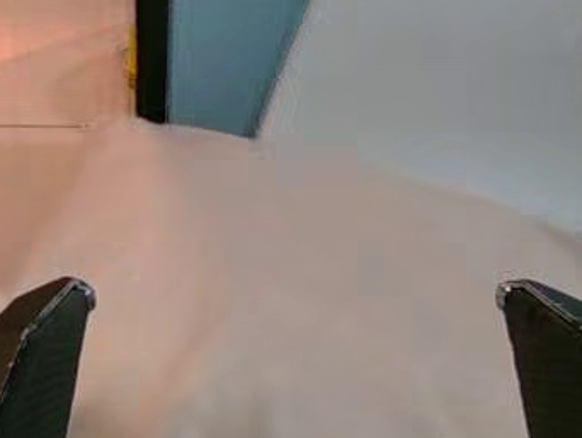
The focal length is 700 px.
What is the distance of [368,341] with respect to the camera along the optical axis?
360mm

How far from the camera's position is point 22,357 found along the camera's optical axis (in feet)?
0.265

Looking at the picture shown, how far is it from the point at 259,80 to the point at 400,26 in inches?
4.04

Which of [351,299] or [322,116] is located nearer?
[351,299]

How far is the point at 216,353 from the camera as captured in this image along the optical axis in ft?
1.164

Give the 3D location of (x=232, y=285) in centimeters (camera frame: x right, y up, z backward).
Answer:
(-3.4, -3.7, -39.3)

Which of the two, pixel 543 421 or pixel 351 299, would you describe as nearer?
pixel 543 421

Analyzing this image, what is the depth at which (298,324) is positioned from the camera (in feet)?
1.207

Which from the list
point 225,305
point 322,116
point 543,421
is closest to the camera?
point 543,421

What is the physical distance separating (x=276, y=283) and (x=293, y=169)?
130mm

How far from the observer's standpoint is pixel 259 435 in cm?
31.9

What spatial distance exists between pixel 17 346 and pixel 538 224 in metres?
0.517

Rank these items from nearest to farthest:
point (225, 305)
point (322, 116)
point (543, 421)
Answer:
point (543, 421), point (225, 305), point (322, 116)

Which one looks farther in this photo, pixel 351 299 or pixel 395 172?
pixel 395 172

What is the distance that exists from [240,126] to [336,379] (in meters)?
0.228

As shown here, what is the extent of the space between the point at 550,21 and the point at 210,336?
12.64 inches

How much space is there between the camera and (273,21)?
46.0cm

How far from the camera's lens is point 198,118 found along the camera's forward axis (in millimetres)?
501

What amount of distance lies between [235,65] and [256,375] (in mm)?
228

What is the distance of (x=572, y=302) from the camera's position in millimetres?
99

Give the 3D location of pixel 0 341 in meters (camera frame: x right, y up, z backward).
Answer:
(-0.035, -0.015, -0.083)

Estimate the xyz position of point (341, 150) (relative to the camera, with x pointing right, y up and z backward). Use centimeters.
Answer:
(3.6, 5.0, -51.4)

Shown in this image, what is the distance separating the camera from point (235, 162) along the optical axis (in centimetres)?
49.2
